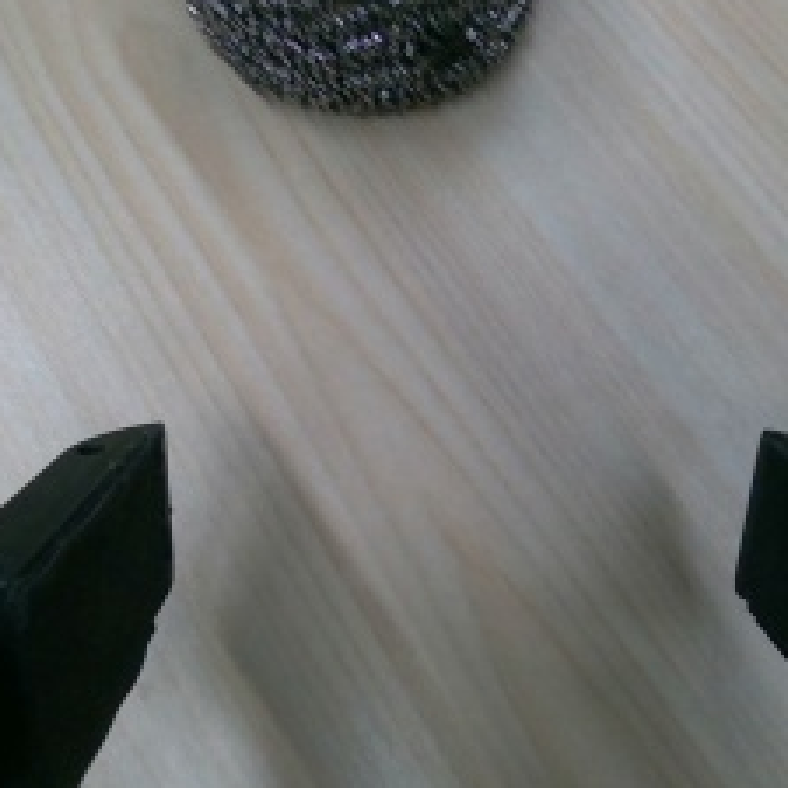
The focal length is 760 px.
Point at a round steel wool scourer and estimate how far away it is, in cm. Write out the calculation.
Pixel: (362, 50)
Endpoints: (218, 50), (506, 50)
Size in pixels = 506 - 218 = 288 px
Real size ≈ 4.7 cm
Depth = focal length × real size / size in pixels = 760 × 4.7 / 288 = 12.4 cm
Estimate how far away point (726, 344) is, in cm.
12.0
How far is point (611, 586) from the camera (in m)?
0.115
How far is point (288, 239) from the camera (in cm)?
12.5
